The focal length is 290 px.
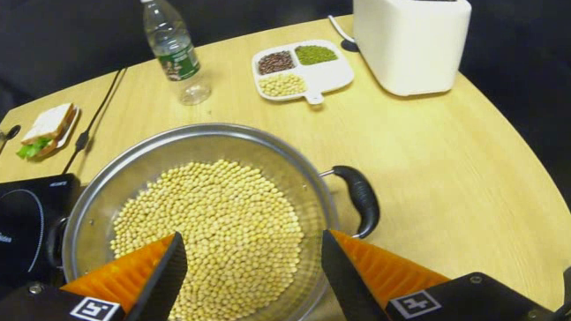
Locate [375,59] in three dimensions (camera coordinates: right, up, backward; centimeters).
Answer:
(13.5, 16.0, -37.3)

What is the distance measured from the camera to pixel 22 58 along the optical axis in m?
0.485

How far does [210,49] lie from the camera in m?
0.556

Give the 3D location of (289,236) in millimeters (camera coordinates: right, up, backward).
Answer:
(6, -83, -262)

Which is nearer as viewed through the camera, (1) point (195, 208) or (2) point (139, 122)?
(1) point (195, 208)

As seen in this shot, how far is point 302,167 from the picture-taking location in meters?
0.249

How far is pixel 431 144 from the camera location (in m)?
0.318

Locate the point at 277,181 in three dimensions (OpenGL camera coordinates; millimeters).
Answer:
(-8, -24, -291)

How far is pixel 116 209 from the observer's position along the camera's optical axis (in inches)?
11.18

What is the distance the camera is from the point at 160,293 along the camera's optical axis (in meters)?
0.103

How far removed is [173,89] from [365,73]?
310 mm

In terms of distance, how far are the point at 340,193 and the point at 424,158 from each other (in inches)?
4.43

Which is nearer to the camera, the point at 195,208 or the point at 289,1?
the point at 195,208

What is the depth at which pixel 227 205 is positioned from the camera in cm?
29.4

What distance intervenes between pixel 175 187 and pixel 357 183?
203 mm

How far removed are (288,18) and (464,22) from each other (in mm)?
456

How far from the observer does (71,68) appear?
0.565m

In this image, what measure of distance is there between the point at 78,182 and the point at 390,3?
49.2 centimetres

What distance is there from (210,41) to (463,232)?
26.18 inches

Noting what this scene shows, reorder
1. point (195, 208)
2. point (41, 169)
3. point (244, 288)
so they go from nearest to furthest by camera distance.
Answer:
point (244, 288)
point (195, 208)
point (41, 169)

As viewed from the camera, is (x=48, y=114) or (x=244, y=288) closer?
(x=244, y=288)

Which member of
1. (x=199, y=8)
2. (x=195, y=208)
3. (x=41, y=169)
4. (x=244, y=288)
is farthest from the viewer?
(x=199, y=8)

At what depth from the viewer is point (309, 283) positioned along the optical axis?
0.725 ft
